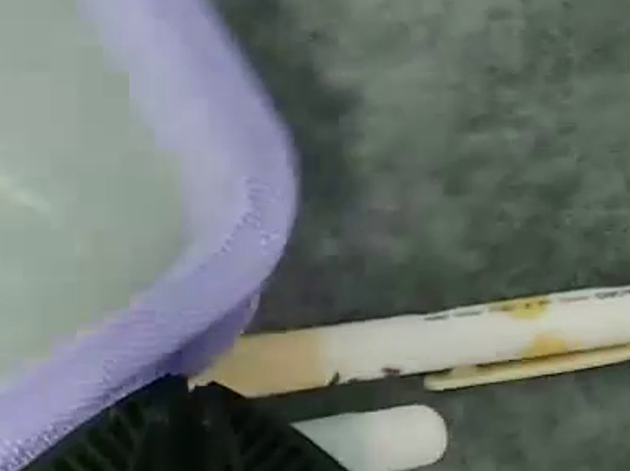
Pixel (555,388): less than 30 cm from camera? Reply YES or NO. YES.
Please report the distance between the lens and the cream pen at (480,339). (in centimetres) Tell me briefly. Around 13.9 cm.
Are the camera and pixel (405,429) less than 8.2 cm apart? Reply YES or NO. NO.
